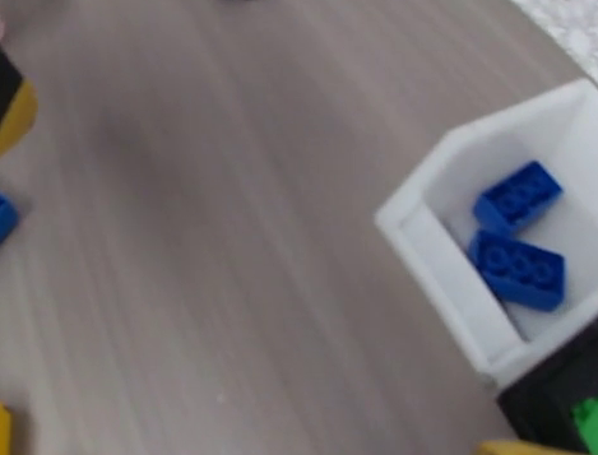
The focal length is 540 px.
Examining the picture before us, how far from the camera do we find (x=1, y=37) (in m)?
0.409

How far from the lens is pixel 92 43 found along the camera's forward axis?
0.408m

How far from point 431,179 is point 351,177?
79 millimetres

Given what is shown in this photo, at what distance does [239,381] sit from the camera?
0.890ft

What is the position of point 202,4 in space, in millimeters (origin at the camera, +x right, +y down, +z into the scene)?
(-84, -202, 446)

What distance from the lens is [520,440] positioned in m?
0.240

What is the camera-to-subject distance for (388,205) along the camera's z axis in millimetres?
295

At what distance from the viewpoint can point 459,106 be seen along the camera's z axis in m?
0.399

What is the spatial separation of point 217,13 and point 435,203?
0.872ft

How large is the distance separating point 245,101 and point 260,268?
13.7 centimetres

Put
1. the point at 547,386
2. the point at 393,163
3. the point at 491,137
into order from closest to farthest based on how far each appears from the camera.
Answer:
1. the point at 547,386
2. the point at 491,137
3. the point at 393,163

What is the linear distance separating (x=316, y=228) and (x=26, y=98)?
19.5 cm

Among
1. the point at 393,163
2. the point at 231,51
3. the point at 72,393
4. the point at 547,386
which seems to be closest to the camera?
the point at 547,386

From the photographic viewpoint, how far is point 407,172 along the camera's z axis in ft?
1.173

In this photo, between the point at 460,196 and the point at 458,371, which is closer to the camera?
the point at 458,371

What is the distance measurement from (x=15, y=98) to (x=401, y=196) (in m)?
0.203

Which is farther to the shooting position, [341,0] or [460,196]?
[341,0]

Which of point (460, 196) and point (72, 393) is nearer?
point (72, 393)

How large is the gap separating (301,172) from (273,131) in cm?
4.0

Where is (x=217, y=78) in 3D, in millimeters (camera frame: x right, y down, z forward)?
(-61, -113, 392)

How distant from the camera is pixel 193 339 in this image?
0.281 meters

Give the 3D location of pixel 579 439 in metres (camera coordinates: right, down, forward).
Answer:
(0.144, 0.105, 0.220)

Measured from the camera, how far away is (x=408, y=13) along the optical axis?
465 mm
